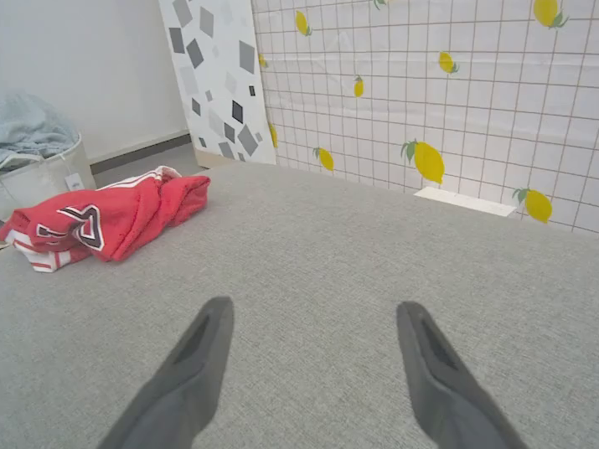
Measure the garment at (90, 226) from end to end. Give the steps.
Physical span ≈ 19.4 cm
Edge pixels: (16, 248), (206, 194)
Span in the image = √((206 - 16)² + (248 - 194)²) = 198 px
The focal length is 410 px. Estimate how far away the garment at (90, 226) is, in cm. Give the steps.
Depth = focal length × physical span / span in the image = 410 × 19.4 / 198 = 40.2 cm
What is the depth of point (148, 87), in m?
1.945
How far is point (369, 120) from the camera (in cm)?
103.2
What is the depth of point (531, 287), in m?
0.283
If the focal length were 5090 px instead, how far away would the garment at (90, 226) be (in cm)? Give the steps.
Depth = focal length × physical span / span in the image = 5090 × 19.4 / 198 = 498.7 cm
